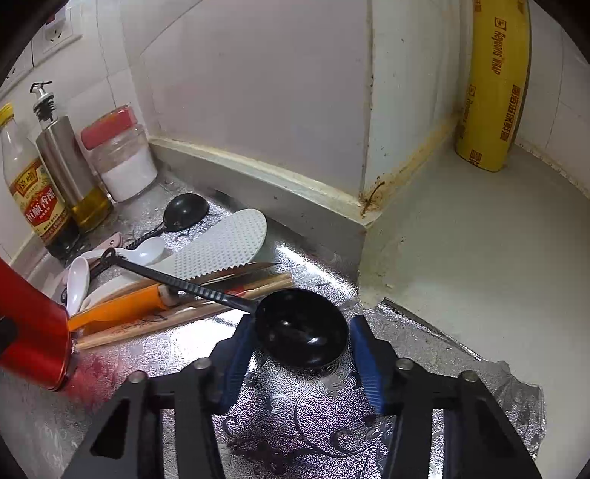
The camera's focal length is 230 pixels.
The range from the camera to the surface at (397, 270) is 149 mm.
Checking the surface at (126, 360) against the surface at (221, 442), the farther from the camera turns out to be the surface at (126, 360).
From the camera's viewpoint, the closer of the surface at (163, 364) and the surface at (383, 446) is the surface at (383, 446).
The range from the camera to the surface at (143, 334) is 127 mm.
distance from the surface at (163, 364) to the surface at (221, 442) is roughly 61 mm
The depth of the surface at (189, 81) is 151 mm.
